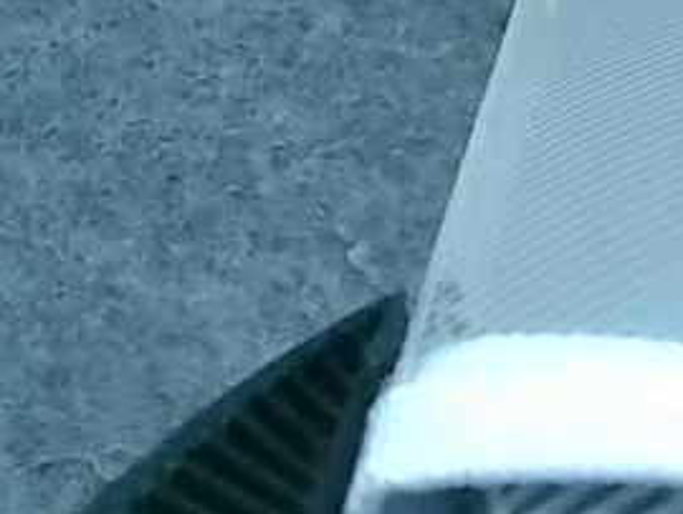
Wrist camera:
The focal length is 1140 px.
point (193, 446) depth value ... 11.0 cm.
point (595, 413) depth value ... 10.3 cm.
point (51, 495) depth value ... 30.0 cm.
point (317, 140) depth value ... 28.4 cm.
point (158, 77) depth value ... 29.2 cm.
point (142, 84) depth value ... 29.2 cm.
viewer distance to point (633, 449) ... 9.9 cm.
